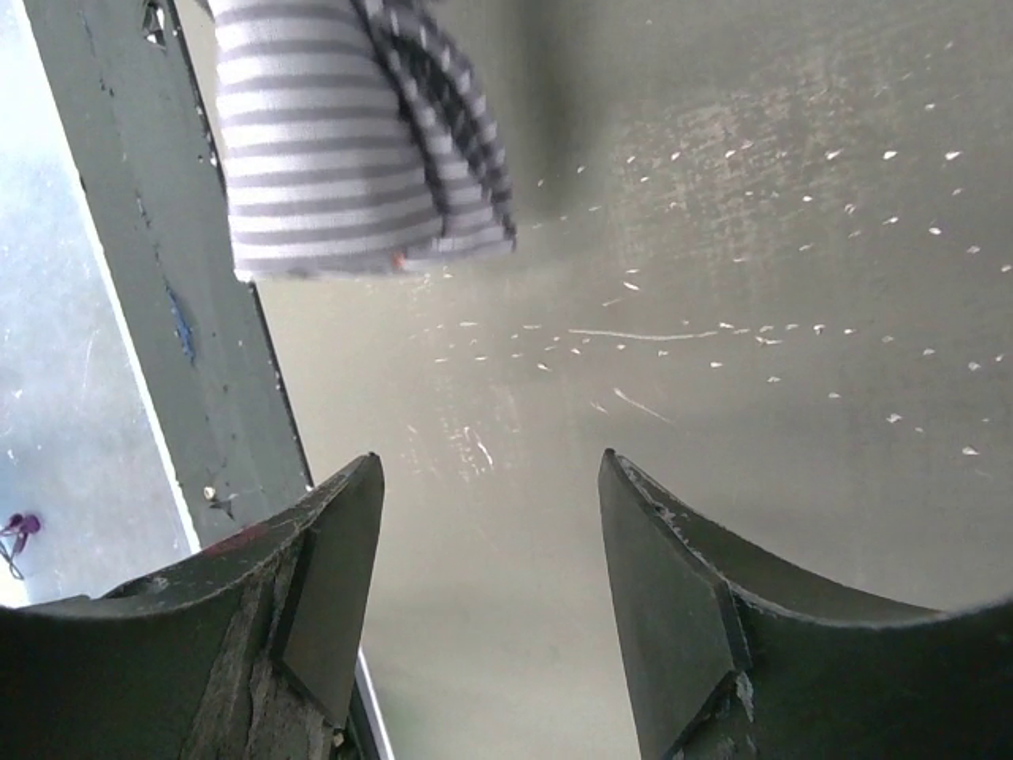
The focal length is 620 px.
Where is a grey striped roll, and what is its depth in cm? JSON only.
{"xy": [364, 154], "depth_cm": 13.4}
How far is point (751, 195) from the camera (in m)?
0.158
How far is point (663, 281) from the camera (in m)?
0.176
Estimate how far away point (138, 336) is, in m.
0.339
